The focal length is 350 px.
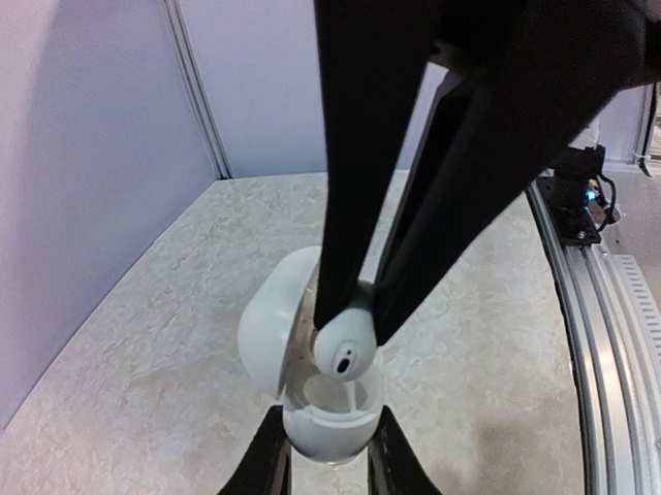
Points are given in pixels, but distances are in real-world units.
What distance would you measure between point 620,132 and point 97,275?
1.08m

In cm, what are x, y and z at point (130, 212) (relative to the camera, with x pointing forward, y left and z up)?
(62.5, 39.4, 5.9)

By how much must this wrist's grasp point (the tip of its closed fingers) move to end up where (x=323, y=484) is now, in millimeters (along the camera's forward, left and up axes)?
(164, 4, -158)

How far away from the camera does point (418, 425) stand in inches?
11.25

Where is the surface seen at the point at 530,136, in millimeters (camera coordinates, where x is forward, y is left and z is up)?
(44, -29, 15)

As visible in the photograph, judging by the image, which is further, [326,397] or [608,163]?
[608,163]

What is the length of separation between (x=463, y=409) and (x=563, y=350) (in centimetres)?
13.2

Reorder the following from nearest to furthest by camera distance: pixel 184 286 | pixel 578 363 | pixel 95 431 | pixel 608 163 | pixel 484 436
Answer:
1. pixel 484 436
2. pixel 578 363
3. pixel 95 431
4. pixel 184 286
5. pixel 608 163

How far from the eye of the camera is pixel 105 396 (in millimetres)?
365

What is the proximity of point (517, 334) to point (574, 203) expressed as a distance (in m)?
0.26

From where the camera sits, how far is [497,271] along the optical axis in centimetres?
41.9

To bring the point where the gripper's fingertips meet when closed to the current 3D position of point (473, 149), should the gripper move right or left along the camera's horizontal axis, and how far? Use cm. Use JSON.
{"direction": "right", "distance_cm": 2.1}

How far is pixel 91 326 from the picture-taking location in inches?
19.07

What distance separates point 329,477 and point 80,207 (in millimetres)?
569

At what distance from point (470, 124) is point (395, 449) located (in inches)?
2.76

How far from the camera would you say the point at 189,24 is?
2.244ft

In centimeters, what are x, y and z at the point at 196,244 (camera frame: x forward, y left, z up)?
(62.1, 24.3, -0.4)

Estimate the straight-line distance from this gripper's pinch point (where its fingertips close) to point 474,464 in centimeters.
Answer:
23.8

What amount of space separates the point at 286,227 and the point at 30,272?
448 millimetres

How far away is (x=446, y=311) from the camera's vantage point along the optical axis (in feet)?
1.28

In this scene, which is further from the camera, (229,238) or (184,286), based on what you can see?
(229,238)

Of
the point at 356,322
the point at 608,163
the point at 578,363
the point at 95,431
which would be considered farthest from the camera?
the point at 608,163

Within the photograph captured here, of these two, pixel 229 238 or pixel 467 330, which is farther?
pixel 229 238

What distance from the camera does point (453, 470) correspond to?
24.2 centimetres

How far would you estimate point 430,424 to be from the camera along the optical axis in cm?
28.4

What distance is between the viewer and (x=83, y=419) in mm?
337

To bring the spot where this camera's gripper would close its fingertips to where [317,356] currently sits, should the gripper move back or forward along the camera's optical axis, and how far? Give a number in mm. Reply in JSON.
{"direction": "back", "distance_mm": 24}
